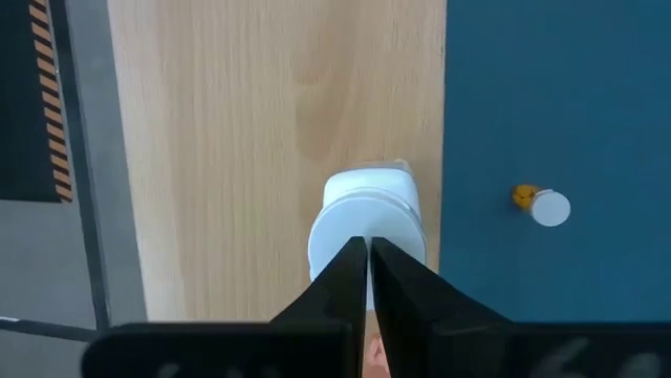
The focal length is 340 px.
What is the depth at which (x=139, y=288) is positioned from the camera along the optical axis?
1.44 metres

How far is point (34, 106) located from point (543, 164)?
1798mm

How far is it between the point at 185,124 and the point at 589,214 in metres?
0.34

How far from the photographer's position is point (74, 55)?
1284 millimetres

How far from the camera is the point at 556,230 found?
0.31 m

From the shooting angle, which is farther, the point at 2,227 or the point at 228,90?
the point at 2,227

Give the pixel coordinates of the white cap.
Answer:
(365, 231)

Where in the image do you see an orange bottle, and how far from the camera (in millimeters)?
[541, 205], 255 millimeters

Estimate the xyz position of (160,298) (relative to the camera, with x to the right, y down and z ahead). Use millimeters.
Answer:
(-122, 73, 232)

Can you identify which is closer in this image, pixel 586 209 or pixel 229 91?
pixel 229 91

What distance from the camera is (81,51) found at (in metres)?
1.28

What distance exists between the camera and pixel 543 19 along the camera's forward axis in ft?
0.93

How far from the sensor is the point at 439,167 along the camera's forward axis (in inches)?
7.15

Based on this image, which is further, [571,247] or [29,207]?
[29,207]

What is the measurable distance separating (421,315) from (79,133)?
168.8cm

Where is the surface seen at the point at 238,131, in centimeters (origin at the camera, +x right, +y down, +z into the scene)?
(-5.9, -3.6, 20.0)

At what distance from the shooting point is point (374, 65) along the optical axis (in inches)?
7.04

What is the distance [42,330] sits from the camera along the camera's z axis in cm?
160.9

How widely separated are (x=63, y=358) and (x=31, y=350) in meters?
0.18
